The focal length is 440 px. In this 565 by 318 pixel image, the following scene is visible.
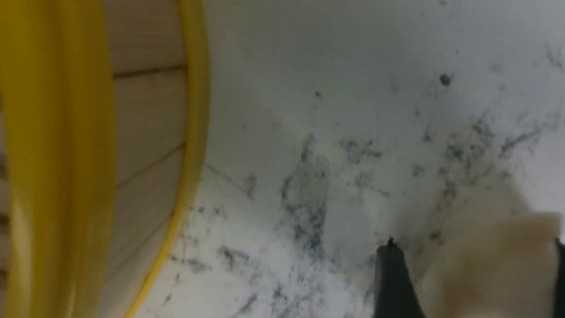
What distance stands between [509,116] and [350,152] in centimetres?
3.9

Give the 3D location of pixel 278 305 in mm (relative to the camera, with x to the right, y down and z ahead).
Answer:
(-1, 43, 128)

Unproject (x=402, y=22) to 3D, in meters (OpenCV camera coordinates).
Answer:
(0.028, -0.032, 0.104)

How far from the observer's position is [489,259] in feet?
0.364

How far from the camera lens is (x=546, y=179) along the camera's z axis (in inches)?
4.39

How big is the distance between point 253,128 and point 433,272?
0.200 ft

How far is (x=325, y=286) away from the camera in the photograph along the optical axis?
0.411 ft

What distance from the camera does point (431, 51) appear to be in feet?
0.347

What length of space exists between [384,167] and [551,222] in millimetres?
44

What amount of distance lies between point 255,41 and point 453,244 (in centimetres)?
7.4

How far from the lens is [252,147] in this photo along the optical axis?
117 mm

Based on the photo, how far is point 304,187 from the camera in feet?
0.389

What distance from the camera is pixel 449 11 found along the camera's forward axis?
0.338 feet

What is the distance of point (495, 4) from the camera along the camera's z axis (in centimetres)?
10.1

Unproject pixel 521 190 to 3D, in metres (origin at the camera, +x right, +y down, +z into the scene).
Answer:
(0.062, 0.008, 0.113)

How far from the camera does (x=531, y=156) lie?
11.0cm

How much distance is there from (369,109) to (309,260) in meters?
0.046
